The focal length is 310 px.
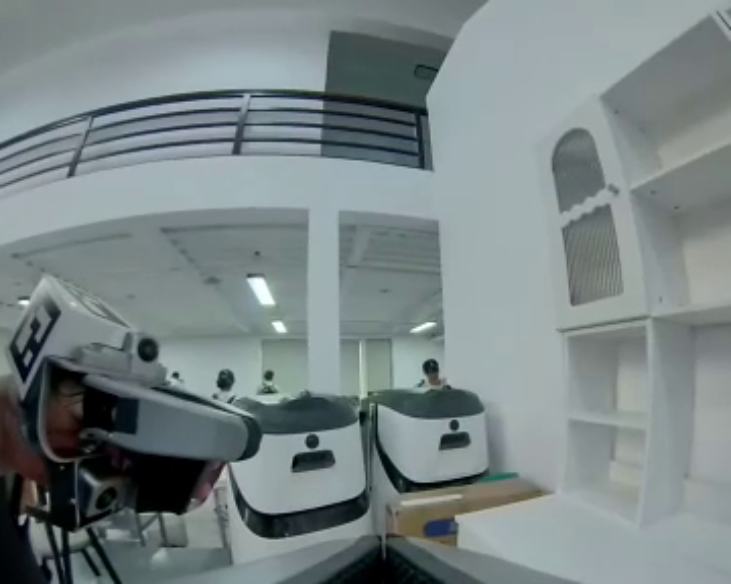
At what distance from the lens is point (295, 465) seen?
3.145 ft

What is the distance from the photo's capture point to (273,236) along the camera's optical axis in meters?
3.366

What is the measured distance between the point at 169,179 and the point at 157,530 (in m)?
2.889

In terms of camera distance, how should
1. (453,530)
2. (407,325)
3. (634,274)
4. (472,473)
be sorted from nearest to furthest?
(634,274), (453,530), (472,473), (407,325)

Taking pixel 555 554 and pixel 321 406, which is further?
pixel 321 406

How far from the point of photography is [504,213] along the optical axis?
166.4 centimetres

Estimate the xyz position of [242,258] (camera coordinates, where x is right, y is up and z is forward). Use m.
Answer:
(-1.526, 0.460, 3.827)

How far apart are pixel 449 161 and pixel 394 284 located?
84.82 inches

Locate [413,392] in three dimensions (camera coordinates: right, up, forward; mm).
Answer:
(228, -473, 1391)

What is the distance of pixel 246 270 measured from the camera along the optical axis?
4086 millimetres

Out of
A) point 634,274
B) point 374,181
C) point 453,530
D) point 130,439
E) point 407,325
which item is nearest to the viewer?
point 130,439

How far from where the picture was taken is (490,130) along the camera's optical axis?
185.8cm

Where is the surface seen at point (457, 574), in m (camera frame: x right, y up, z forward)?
(0.026, -0.078, 0.060)

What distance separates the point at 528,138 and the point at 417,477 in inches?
69.44

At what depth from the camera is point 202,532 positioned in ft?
6.532

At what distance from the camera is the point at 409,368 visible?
4.364 metres

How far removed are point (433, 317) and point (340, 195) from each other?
2.476m

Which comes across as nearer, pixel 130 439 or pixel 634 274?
pixel 130 439

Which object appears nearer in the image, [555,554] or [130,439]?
[130,439]

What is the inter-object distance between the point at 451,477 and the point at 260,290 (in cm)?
344.4

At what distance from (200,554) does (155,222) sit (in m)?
2.652

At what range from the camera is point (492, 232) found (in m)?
1.778

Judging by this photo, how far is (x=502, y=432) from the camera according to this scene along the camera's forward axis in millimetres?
1403
